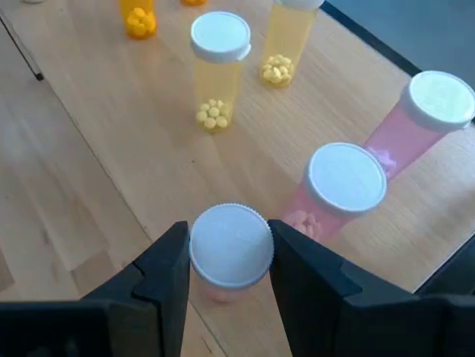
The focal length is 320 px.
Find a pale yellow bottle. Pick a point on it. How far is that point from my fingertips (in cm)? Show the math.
Where the fingertips would meet: pixel (232, 234), depth ~ 10.9 cm
Pale yellow bottle: pixel (292, 16), depth ~ 16.0 cm
Forward = object depth - fingertip depth = 16.0 - 10.9 = 5.1 cm
Right of the fingertips ~ 3.5 cm
Down from the fingertips ~ -10.0 cm
Straight-line distance = sqrt(forward**2 + right**2 + down**2) = sqrt(5.1**2 + 3.5**2 + (-10.0)**2) = 11.8 cm
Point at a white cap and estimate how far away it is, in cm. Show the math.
Pixel: (220, 30)
Opposite edges: (191, 37), (249, 37)
Span in pixels = 249 - 191 = 58 px
Actual span ~ 2.5 cm
Depth = focal length * actual span / span in pixels = 320 * 2.5 / 58 = 13.8 cm
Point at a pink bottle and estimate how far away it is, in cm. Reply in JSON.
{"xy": [435, 109], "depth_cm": 12.1}
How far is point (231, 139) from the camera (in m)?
0.187
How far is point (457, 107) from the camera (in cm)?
12.1
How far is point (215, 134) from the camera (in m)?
0.189
